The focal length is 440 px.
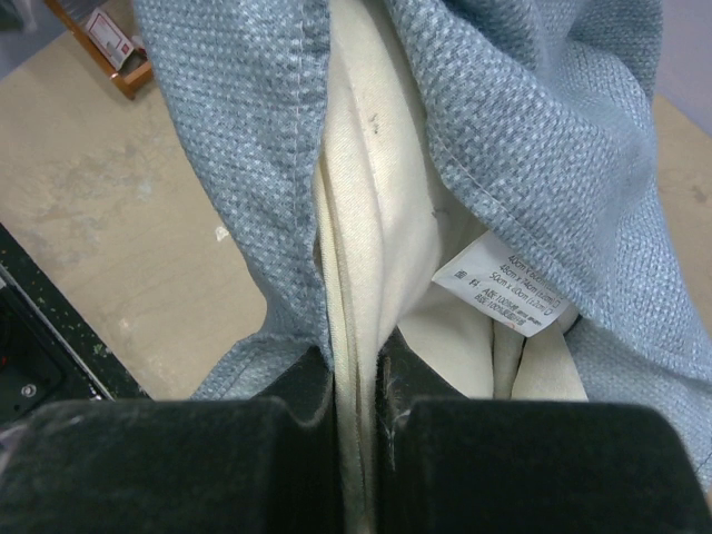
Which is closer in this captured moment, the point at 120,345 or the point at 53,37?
the point at 120,345

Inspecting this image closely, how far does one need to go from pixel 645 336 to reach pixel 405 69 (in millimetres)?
113

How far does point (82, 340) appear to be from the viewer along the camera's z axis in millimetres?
492

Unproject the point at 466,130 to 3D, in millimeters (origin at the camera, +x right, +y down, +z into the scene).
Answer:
(22, -30, 93)

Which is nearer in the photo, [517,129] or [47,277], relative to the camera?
[517,129]

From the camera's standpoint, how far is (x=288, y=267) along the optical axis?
0.09 meters

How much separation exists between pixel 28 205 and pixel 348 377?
1.928ft

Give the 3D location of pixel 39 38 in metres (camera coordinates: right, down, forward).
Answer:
(-0.417, -0.302, 0.556)

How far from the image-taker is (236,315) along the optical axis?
1.624 feet

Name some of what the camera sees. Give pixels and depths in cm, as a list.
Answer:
- pillow [367, 167]: 9.4 cm
- pillowcase [239, 134]: 8.7 cm
- white care label [501, 287]: 12.4 cm

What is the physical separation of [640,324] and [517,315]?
4.2 centimetres

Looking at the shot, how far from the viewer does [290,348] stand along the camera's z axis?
0.11 metres

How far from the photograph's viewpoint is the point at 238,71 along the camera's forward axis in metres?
0.08

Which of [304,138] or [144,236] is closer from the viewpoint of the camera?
[304,138]

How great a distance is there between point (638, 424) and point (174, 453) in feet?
0.12

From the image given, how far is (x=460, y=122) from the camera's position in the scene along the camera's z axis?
0.304 feet

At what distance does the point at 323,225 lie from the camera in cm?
9.1

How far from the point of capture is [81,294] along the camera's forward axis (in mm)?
496
